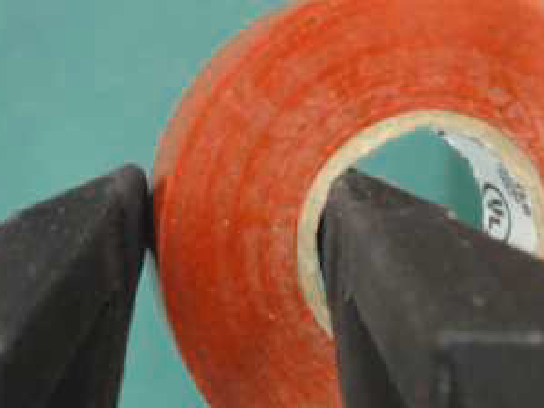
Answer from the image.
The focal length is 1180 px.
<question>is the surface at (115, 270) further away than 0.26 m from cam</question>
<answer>no</answer>
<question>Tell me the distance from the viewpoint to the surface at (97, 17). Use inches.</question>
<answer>9.5 in</answer>
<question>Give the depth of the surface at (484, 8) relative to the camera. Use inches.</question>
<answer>5.6 in</answer>
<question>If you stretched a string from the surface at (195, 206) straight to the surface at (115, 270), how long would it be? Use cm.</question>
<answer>1.2 cm</answer>
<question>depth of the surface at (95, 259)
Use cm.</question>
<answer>12.2 cm</answer>
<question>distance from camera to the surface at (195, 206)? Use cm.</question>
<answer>13.9 cm</answer>
